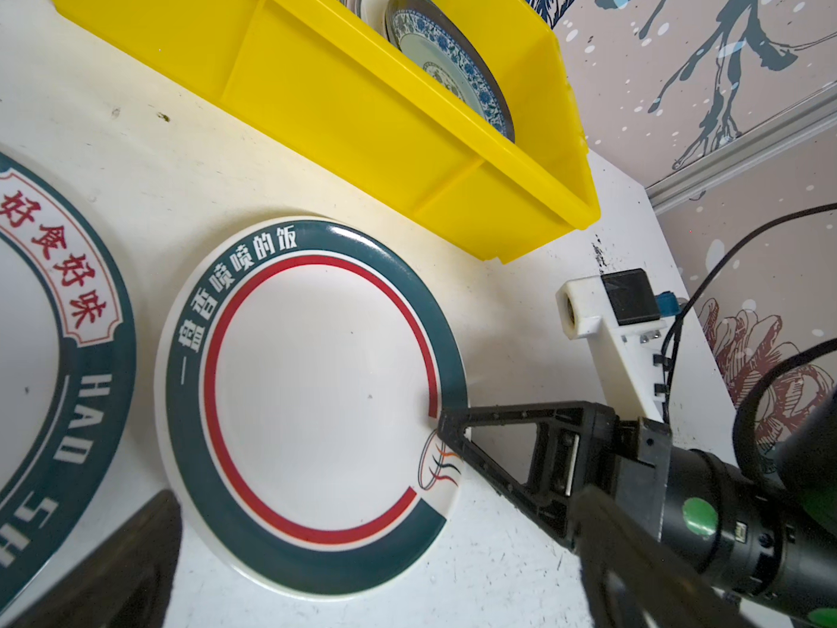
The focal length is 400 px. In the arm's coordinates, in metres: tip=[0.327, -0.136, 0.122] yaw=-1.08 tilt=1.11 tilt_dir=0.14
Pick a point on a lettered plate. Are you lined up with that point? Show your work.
Lettered plate: pixel (308, 360)
Going straight down, the gripper lands at: (235, 521)
Offset right in the picture ≈ 0.030 m
Offset up in the picture ≈ 0.071 m
Picture right, in the arm's axes = (cos(yaw), sin(yaw)) = (cos(-1.08), sin(-1.08)) = (0.471, -0.882)
Picture up, in the arm's axes = (-sin(yaw), cos(yaw)) = (0.882, 0.471)
Move = offset right × picture right + offset up × picture up = 0.030 × (0.471, -0.882) + 0.071 × (0.882, 0.471) = (0.077, 0.007) m
Goal = tip + move = (0.327, -0.136) + (0.077, 0.007) = (0.404, -0.129) m
Length of the move = √(0.077² + 0.007²) = 0.077 m
Lined up (within 0.02 m)? 0.077 ≥ 0.02, so no
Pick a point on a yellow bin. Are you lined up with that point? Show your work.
Yellow bin: pixel (221, 6)
Going straight down, the gripper lands at: (235, 521)
Offset right in the picture ≈ -0.060 m
Offset up in the picture ≈ 0.206 m
Picture right, in the arm's axes = (cos(yaw), sin(yaw)) = (cos(-1.08), sin(-1.08)) = (0.471, -0.882)
Picture up, in the arm's axes = (-sin(yaw), cos(yaw)) = (0.882, 0.471)
Move = offset right × picture right + offset up × picture up = -0.060 × (0.471, -0.882) + 0.206 × (0.882, 0.471) = (0.153, 0.150) m
Goal = tip + move = (0.327, -0.136) + (0.153, 0.150) = (0.480, 0.014) m
Length of the move = √(0.153² + 0.150²) = 0.214 m
Lined up (within 0.02 m)? 0.214 ≥ 0.02, so no
